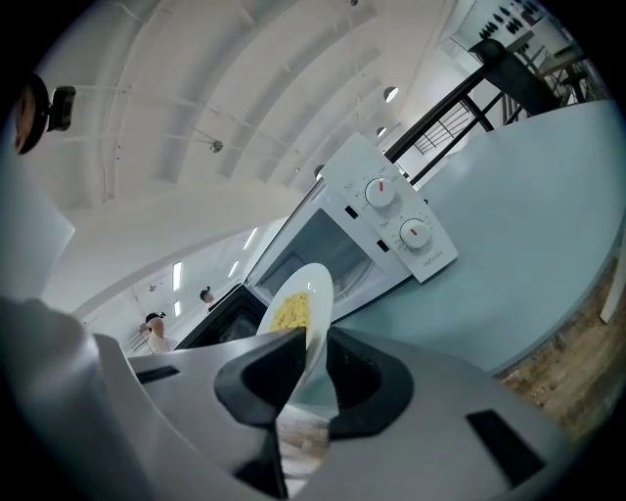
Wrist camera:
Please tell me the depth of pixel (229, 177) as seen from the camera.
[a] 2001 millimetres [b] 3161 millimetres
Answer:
b
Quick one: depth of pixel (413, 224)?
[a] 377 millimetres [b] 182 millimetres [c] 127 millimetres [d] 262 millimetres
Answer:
b
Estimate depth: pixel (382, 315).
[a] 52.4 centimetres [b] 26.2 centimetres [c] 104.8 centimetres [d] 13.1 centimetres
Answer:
b
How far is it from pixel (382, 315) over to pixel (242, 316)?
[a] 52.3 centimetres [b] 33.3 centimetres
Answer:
b
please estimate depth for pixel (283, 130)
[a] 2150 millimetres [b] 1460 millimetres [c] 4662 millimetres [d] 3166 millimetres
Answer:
d
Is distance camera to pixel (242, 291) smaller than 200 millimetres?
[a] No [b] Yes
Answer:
a
